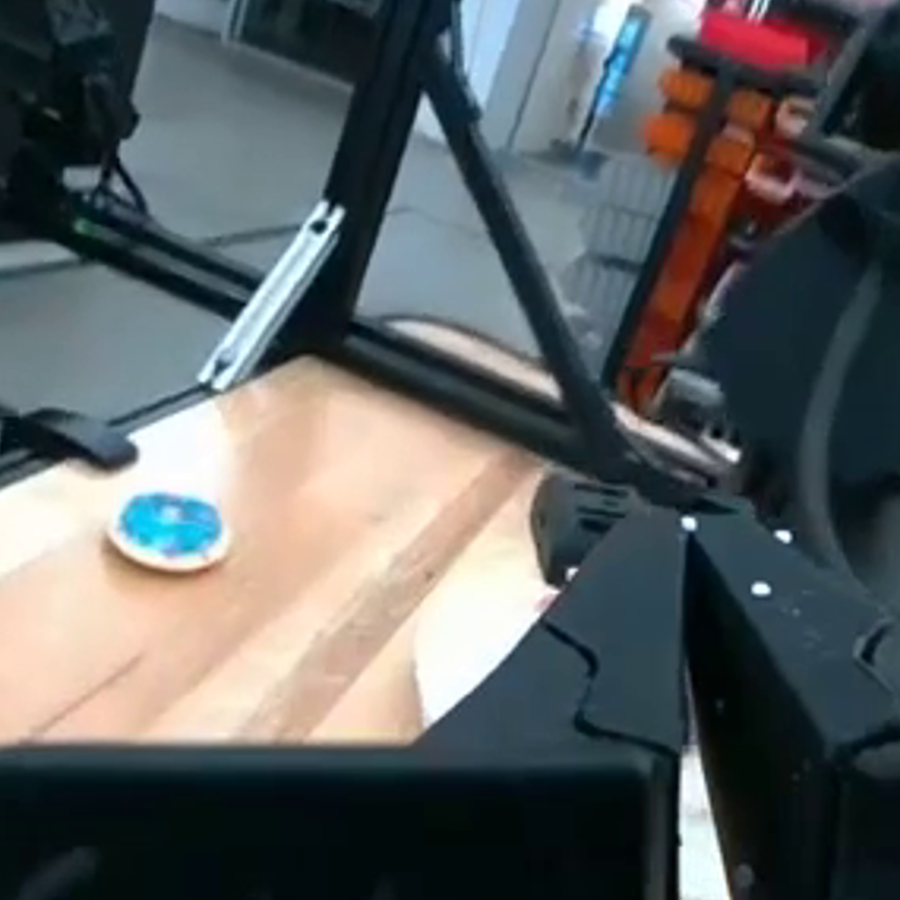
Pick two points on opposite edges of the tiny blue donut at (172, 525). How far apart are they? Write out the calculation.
Physical size ≈ 4.2 cm
Opposite edges: (118, 528), (222, 528)
Size in the image = 222 - 118 = 104 px
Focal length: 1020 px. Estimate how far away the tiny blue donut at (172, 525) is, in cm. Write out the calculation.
Depth = focal length × physical size / size in the image = 1020 × 4.2 / 104 = 41.2 cm
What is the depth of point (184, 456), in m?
0.523
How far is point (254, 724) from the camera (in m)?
0.363
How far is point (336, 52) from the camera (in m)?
4.506
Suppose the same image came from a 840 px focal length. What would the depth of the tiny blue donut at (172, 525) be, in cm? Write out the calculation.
Depth = focal length × physical size / size in the image = 840 × 4.2 / 104 = 33.9 cm
